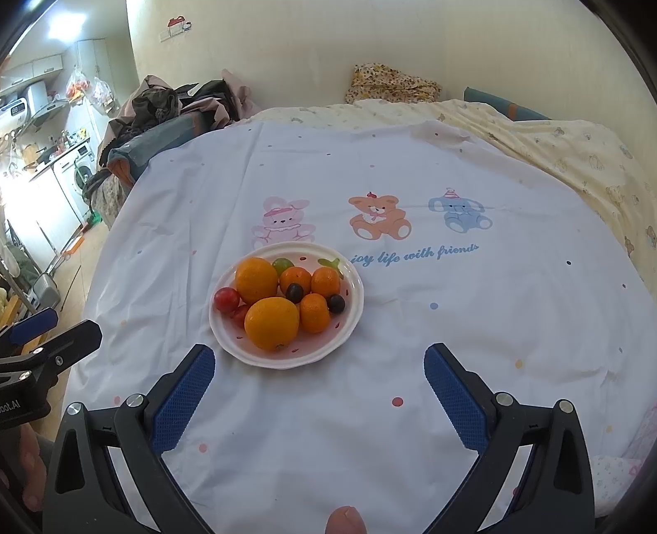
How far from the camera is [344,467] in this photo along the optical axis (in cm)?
17.6

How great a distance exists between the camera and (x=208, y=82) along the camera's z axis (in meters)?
1.05

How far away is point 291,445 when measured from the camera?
0.20m

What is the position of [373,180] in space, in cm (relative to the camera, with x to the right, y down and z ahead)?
(9.8, -18.6, 52.6)

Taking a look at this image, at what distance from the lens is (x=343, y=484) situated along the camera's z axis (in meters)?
0.16

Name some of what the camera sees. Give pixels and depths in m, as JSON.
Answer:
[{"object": "white sheet", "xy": [454, 313], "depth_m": 0.287}, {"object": "green fruit", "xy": [284, 265], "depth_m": 0.352}, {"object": "white plate", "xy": [354, 313], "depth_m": 0.293}]

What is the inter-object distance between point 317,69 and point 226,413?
1692 mm

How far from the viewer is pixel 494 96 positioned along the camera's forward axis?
904 millimetres

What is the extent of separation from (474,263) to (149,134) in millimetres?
771

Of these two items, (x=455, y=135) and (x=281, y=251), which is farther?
(x=455, y=135)

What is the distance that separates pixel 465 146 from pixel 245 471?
86.7 cm

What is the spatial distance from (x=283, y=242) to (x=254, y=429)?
26.3 centimetres

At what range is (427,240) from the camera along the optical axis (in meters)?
0.39

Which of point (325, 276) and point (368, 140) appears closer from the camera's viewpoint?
point (325, 276)

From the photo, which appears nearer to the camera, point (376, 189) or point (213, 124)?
point (376, 189)

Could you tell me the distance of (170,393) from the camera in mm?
67

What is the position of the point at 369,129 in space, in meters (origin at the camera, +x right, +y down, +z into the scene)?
(0.145, -0.479, 0.791)

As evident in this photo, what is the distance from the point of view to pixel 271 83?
4.021ft
